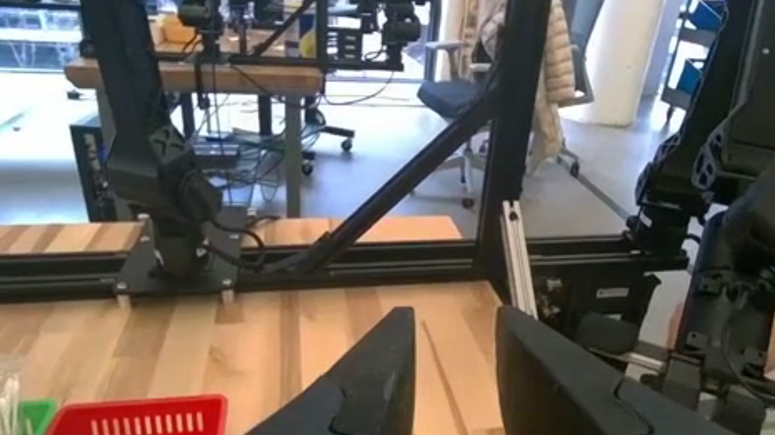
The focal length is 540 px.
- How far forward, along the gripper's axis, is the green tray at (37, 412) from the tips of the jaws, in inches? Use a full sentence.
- Along the gripper's pointing direction, the green tray at (37, 412) lies ahead of the fingertips by 8.2 in.
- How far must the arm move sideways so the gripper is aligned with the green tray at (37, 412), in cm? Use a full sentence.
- Measured sideways from the fingers, the position of the green tray at (37, 412) is 27.0 cm to the left.
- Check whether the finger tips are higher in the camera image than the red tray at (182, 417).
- Yes.
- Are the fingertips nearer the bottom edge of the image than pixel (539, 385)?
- No.
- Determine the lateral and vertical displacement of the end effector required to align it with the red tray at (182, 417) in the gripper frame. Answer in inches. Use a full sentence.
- Aligning the claw with the red tray at (182, 417) in the gripper frame takes 7.0 in to the left and 7.8 in down.
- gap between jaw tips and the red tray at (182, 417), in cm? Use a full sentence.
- The red tray at (182, 417) is located 34.7 cm from the end effector's fingertips.
